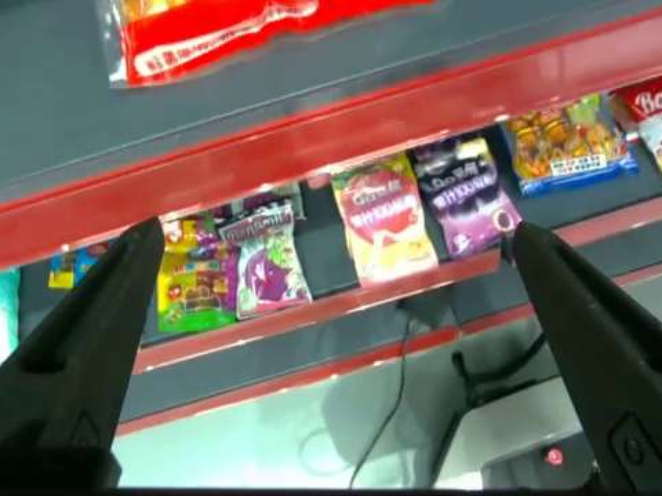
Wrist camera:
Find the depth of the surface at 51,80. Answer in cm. 26.2 centimeters
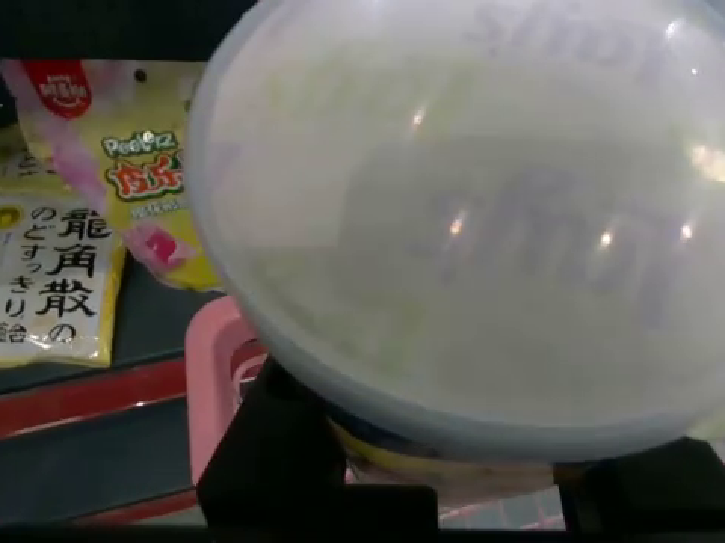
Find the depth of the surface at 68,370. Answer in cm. 43.4 centimeters
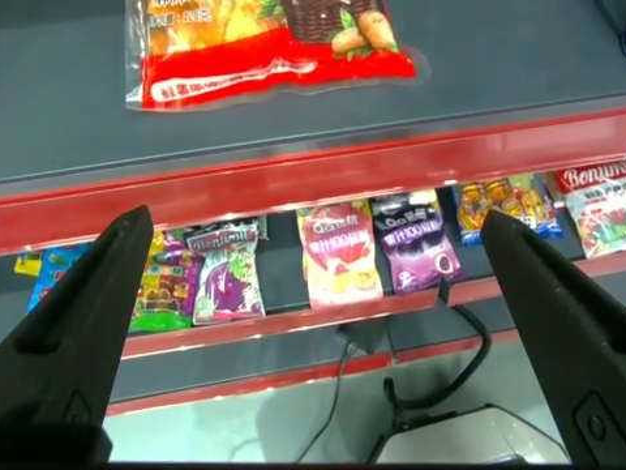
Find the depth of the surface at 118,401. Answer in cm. 93.1 centimeters
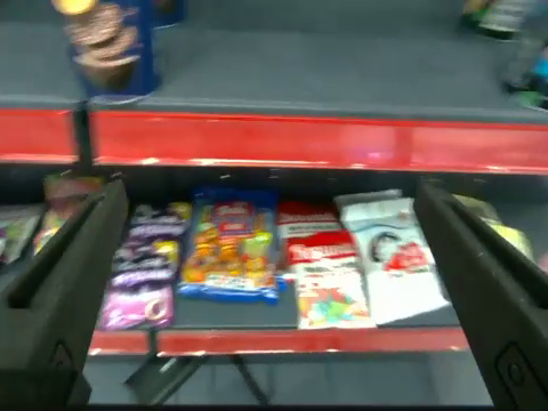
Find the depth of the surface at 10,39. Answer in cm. 33.9 centimeters
